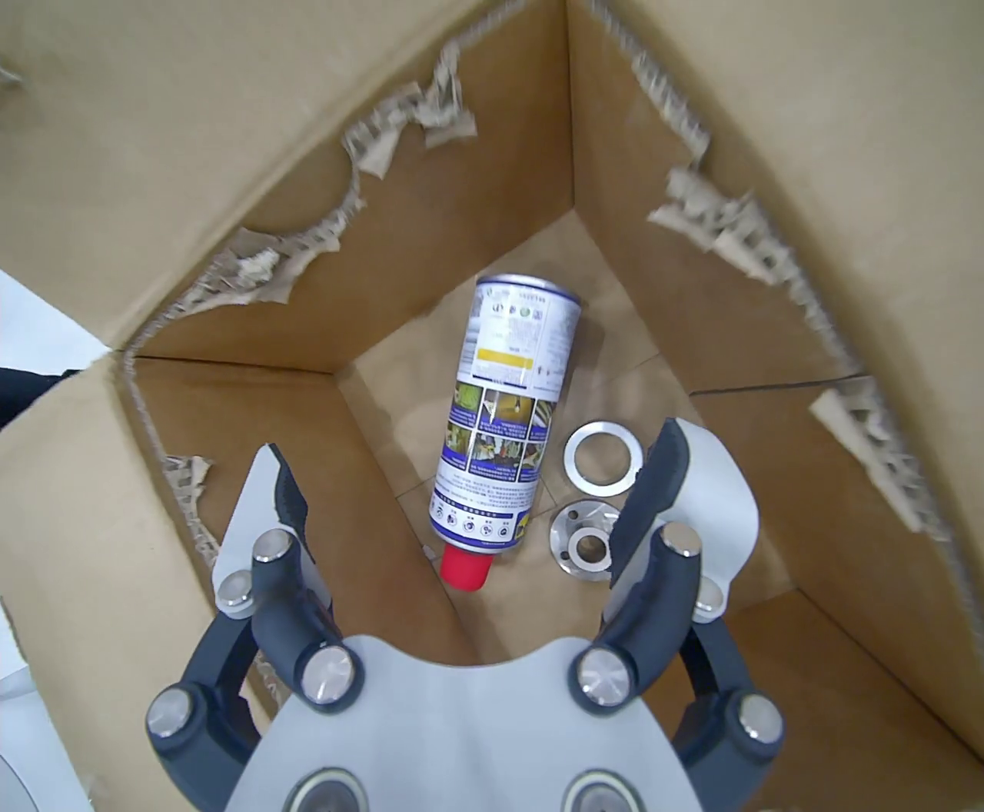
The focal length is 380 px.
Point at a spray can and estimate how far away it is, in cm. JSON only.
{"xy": [502, 416], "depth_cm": 21.2}
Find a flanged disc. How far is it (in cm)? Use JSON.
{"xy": [566, 537], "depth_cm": 25.9}
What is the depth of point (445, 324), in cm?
28.1
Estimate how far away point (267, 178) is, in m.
0.13
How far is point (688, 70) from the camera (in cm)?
9.3
